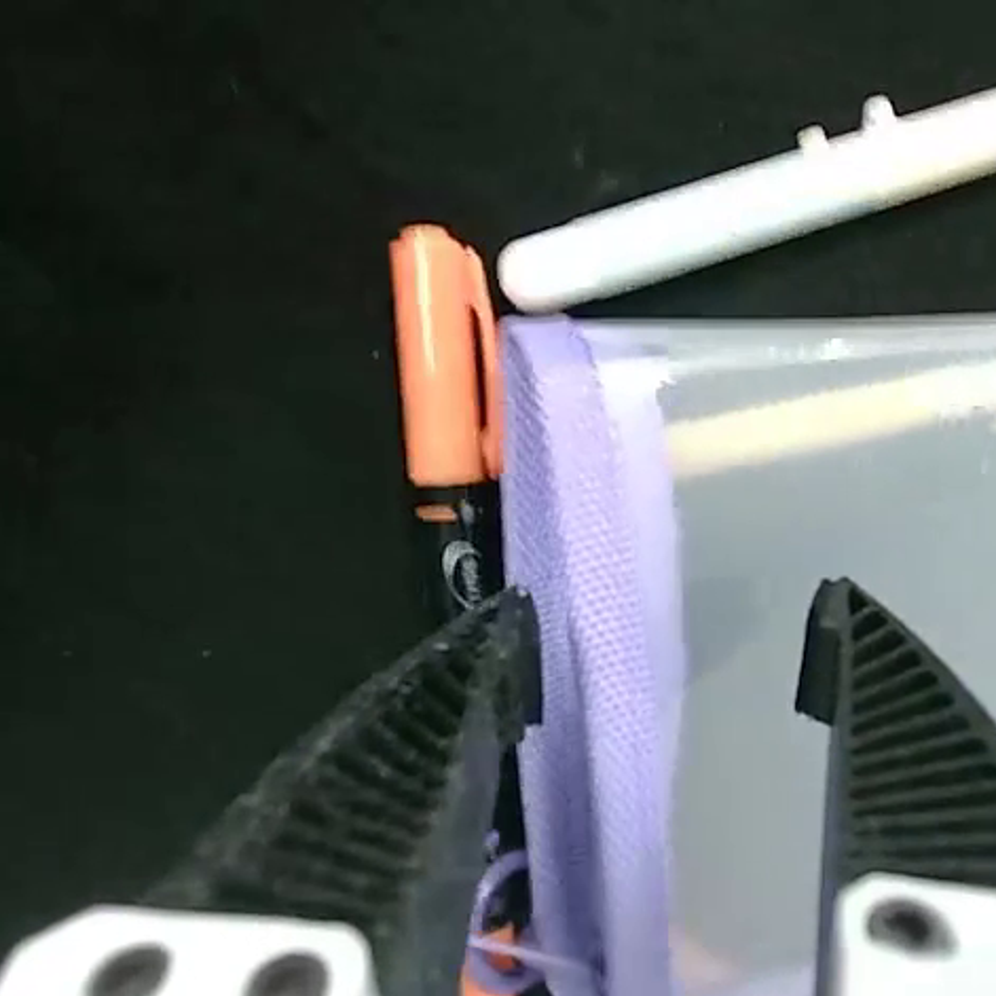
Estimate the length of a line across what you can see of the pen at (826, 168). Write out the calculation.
Real size ≈ 2.0 cm
Edge pixels: (814, 128), (844, 221)
Apparent size = √((844 − 814)² + (221 − 128)²) = 98 px
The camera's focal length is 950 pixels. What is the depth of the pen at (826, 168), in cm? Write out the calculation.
Depth = focal length × real size / apparent size = 950 × 2.0 / 98 = 19.4 cm
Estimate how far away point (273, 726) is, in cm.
16.4
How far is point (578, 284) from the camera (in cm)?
17.2
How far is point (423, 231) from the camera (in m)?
0.166
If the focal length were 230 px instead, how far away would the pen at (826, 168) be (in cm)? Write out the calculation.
Depth = focal length × real size / apparent size = 230 × 2.0 / 98 = 4.7 cm
